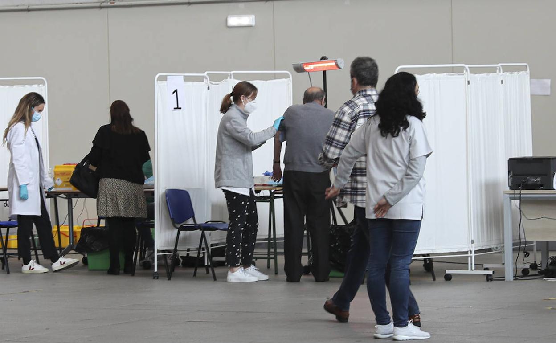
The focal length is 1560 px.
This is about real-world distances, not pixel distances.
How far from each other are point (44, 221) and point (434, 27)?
5832 mm

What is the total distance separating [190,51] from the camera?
19289 millimetres

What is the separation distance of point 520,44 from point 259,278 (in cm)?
617

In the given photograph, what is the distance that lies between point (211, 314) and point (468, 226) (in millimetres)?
3587

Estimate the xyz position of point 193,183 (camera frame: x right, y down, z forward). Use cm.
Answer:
(-75, 11, 1395)

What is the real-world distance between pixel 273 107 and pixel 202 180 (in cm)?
119

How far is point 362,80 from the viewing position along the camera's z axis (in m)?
9.40

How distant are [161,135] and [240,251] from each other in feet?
4.22

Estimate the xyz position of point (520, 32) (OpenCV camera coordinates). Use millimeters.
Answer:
(2765, -1582, 17799)

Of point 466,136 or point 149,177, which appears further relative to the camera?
point 149,177

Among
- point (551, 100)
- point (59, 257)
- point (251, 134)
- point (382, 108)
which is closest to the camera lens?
point (382, 108)

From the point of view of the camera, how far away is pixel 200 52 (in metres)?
19.2

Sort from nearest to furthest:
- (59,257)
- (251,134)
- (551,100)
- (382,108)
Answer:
(382,108)
(251,134)
(59,257)
(551,100)

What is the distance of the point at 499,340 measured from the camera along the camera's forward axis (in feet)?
24.6

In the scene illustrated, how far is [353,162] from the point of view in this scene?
318 inches

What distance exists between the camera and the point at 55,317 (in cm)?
932

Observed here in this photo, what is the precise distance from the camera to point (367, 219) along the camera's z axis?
310 inches

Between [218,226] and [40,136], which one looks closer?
[218,226]

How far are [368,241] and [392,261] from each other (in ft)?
2.15

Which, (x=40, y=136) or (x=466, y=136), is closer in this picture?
(x=466, y=136)

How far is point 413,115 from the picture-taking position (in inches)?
296

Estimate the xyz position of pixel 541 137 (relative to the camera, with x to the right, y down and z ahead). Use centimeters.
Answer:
(300, -38, 1778)

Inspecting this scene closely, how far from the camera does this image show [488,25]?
17941mm
